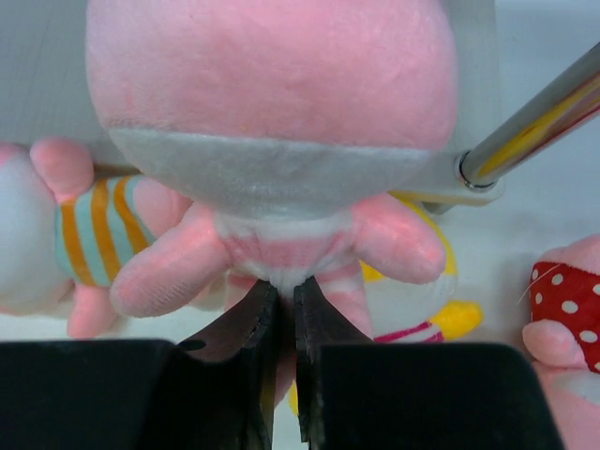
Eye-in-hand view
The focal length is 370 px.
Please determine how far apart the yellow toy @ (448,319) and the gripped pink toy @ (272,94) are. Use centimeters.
It's about 20.3 centimetres.
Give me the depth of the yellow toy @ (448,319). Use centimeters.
Depth: 23.9 centimetres.
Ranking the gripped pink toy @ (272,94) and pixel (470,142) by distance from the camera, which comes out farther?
Pixel (470,142) is the more distant one.
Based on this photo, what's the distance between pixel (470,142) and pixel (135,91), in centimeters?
Estimated: 22.6 centimetres.
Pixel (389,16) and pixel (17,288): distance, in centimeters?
About 24.0 centimetres, straight-line.
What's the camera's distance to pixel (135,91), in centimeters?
It's 9.0 centimetres away.
